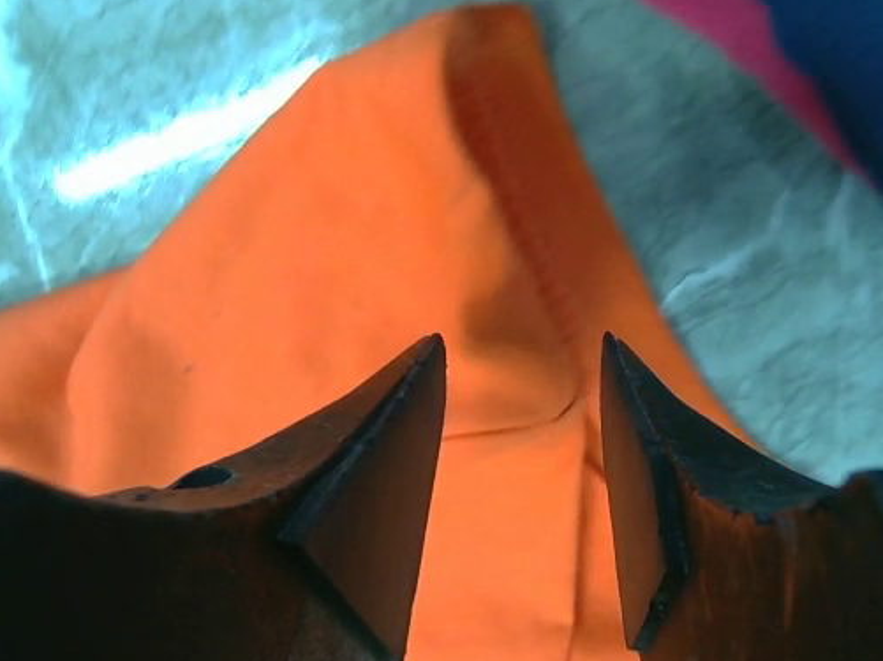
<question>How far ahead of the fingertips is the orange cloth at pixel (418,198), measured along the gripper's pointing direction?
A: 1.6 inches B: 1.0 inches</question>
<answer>A</answer>
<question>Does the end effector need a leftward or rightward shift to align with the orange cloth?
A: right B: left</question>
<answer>B</answer>
